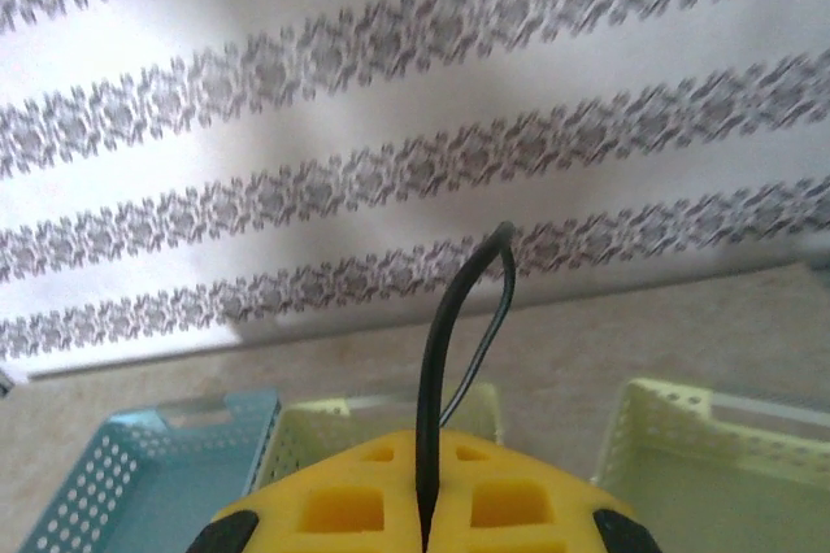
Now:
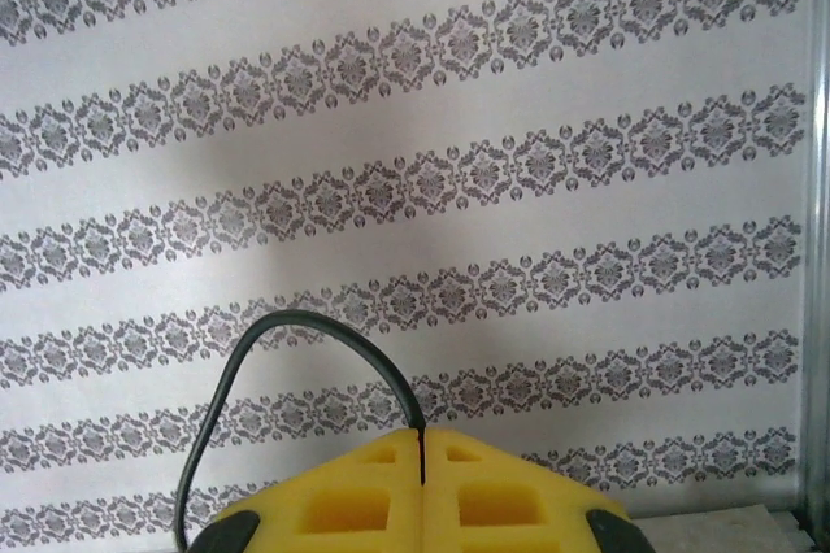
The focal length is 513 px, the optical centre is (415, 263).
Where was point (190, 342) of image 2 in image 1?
[136, 119]
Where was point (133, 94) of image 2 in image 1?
out of view
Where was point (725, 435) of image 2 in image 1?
[772, 188]
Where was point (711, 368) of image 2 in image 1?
[769, 103]
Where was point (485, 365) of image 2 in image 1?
[491, 118]
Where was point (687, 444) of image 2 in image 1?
[727, 201]
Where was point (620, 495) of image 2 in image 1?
[643, 264]
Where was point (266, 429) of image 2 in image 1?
[245, 217]
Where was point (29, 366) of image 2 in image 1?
out of view
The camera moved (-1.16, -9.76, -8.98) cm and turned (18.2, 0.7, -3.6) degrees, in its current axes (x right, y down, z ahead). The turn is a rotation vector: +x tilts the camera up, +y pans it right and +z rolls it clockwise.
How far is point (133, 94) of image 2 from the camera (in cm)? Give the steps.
Same point in image 1: out of view, so can't triangulate
Depth ≈ 56.9 cm
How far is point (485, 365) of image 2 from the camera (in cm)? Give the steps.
Same point in image 1: (491, 118)
Lens distortion: small
With the camera's turn undone = (491, 118) rotated by (-18.2, -0.7, 3.6) degrees = (486, 289)
Shift in y = 289 - 365 = -76 px
Pixels from centre = 289 - 263 = 26 px
Depth = (focal length * move down - pixels from centre * move ahead) / shift = (513 * (-9.76) - 26 * (-8.98)) / (-76) = (-5006.88 - (-233.48)) / (-76) = -4773.4 / (-76) = 62.8 cm
